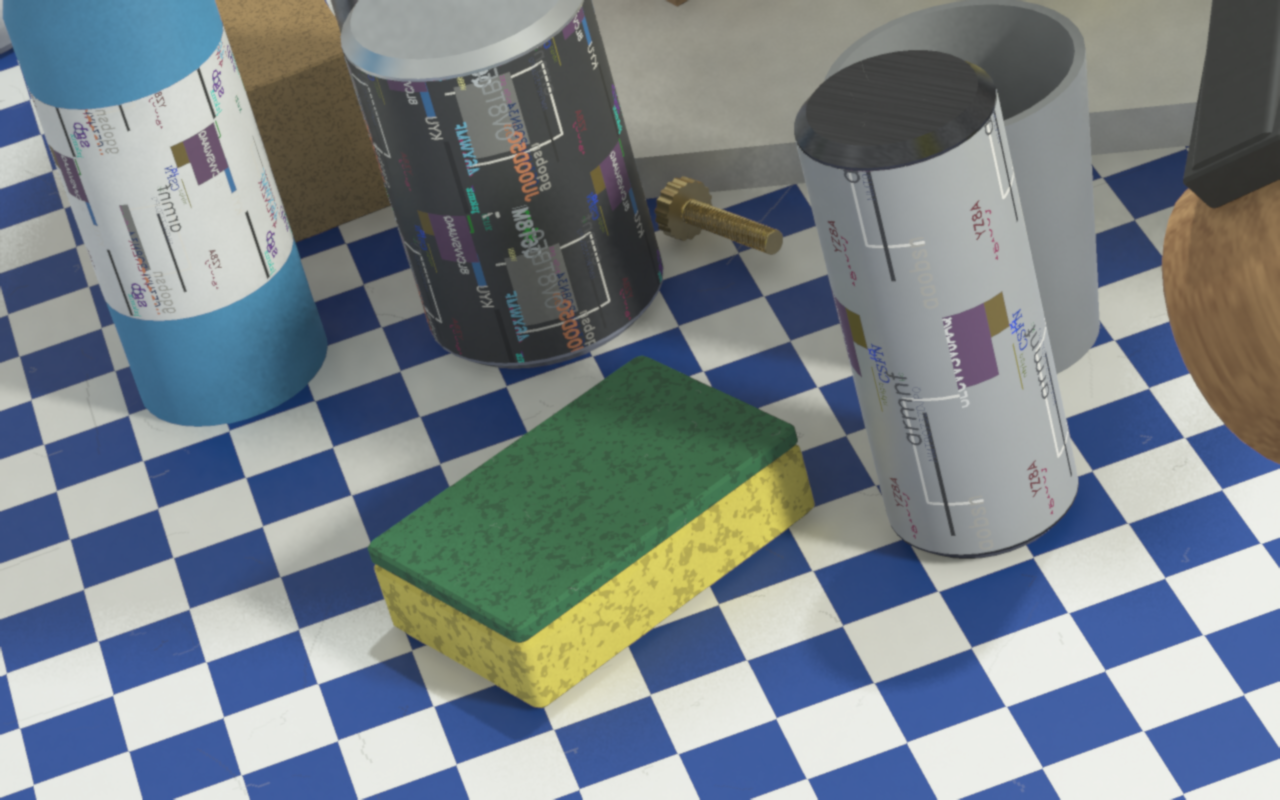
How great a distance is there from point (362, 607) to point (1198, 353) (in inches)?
24.09

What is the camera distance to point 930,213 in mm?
1053

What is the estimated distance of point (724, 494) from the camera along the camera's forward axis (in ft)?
3.700

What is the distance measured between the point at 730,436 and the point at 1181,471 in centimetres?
12.3

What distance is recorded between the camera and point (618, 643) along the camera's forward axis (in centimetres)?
111.9

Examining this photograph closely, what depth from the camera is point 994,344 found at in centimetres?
108.0

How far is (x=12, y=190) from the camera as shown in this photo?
1407 mm

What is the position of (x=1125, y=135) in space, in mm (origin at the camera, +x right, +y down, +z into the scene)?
(148, -81, 1264)

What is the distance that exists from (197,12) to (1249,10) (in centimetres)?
65.0

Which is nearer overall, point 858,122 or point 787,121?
point 858,122

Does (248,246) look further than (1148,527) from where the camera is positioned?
Yes

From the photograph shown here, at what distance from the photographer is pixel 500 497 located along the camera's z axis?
1143mm

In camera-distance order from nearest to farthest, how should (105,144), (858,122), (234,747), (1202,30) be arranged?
(858,122), (234,747), (105,144), (1202,30)

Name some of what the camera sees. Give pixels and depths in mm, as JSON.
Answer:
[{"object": "can", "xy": [506, 173], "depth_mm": 1202}]

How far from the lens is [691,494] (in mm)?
1124

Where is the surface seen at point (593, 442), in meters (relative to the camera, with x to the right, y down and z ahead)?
(-0.013, 0.012, 1.154)

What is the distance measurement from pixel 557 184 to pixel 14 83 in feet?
1.081

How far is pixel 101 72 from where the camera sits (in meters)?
1.189
